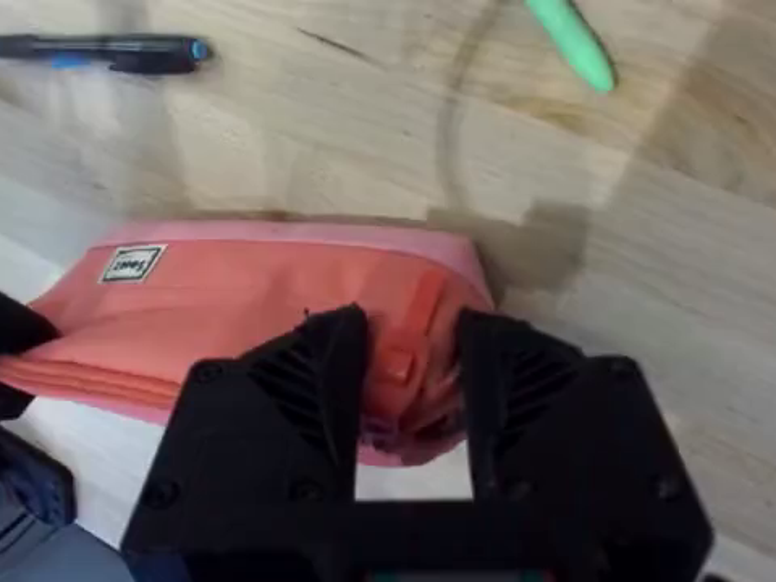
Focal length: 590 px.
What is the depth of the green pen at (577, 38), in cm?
17.7
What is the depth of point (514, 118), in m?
0.216
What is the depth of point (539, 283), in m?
0.240
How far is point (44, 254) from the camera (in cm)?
36.0
